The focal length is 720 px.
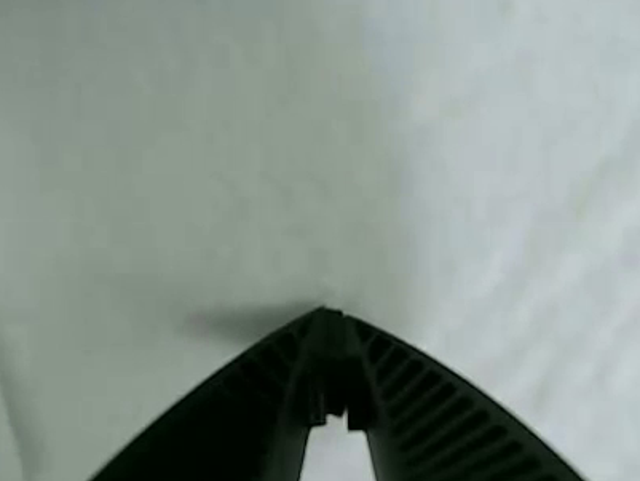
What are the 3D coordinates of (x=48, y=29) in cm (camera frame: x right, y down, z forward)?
(-4.4, -3.4, 12.1)

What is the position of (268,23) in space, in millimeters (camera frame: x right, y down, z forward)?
(-8, -35, 118)

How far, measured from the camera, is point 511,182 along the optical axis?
0.394ft

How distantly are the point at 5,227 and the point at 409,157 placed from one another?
69 mm

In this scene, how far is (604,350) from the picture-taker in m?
0.125

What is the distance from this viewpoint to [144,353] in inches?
5.14

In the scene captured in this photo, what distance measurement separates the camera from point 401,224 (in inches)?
4.84

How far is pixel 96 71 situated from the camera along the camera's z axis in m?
0.122

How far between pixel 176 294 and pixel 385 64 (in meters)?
0.053

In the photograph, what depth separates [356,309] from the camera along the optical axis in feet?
0.415

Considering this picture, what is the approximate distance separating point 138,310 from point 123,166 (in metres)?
0.025

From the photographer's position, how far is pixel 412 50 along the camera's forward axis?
0.385 ft

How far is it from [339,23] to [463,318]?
0.179ft

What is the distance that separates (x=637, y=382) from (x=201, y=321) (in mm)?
78

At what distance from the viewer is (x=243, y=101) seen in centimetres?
12.1

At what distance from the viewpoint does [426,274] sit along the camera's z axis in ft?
0.408

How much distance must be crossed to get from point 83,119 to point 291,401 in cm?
5.9

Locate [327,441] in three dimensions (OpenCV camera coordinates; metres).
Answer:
(0.002, 0.036, 0.132)
